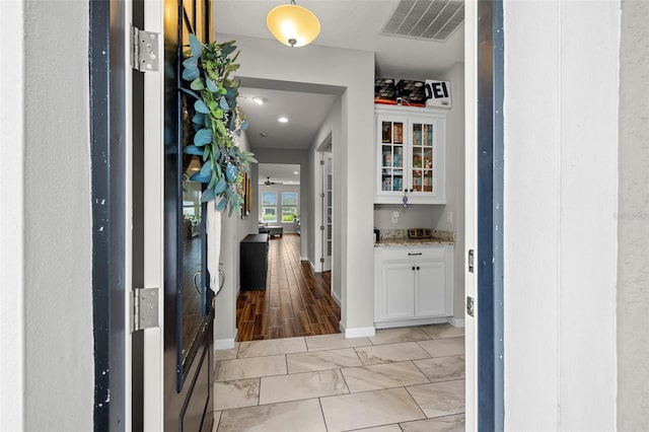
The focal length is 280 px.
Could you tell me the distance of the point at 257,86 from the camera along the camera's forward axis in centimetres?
269

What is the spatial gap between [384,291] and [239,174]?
2.13 metres

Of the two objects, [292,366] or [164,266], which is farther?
[292,366]

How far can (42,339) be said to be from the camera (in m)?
0.43

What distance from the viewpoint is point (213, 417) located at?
1.63m

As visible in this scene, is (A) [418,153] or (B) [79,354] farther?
(A) [418,153]

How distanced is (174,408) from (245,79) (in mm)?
2497

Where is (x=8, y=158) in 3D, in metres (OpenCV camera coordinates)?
(-0.44, -0.08, 0.39)

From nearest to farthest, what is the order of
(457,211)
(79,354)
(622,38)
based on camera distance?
1. (79,354)
2. (622,38)
3. (457,211)

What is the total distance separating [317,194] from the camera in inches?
214

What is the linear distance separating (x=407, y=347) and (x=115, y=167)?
2.65 m

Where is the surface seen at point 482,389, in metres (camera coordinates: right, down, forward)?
(0.42, 0.46, 0.75)

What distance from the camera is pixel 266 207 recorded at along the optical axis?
48.5 feet

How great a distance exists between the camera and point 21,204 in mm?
409

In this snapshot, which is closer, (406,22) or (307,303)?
(406,22)

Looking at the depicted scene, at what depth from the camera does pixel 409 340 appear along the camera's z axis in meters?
2.72

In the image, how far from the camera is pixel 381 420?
1669 mm

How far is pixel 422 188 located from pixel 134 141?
9.53 feet

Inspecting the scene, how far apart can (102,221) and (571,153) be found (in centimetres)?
104

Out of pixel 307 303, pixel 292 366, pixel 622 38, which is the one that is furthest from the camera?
pixel 307 303

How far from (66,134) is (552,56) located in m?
1.02

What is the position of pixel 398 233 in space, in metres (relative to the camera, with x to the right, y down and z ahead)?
(0.90, 0.22, 3.45)

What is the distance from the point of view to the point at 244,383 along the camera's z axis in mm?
2016
